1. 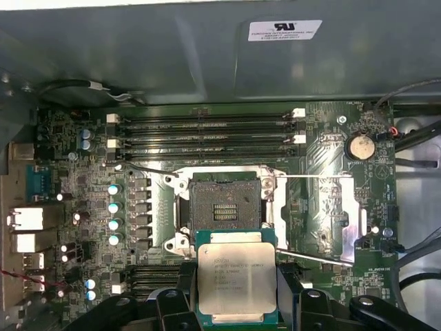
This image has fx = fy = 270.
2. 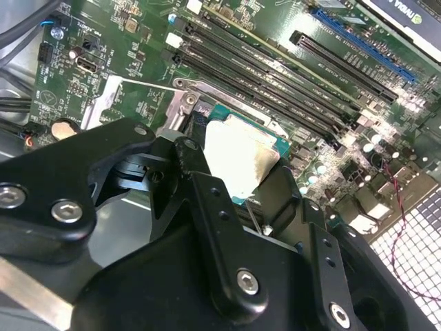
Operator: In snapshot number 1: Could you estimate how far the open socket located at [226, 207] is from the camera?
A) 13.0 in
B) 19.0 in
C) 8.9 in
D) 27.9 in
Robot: C)
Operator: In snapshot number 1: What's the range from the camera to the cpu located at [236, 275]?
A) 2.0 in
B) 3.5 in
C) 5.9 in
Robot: C)
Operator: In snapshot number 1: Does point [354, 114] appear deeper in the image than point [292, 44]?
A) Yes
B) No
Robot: A)
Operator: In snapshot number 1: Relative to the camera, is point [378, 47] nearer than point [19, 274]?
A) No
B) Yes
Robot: B)
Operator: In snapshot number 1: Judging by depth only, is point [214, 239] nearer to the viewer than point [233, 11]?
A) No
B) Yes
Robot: A)
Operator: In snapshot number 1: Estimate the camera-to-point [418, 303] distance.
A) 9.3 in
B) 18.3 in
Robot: A)
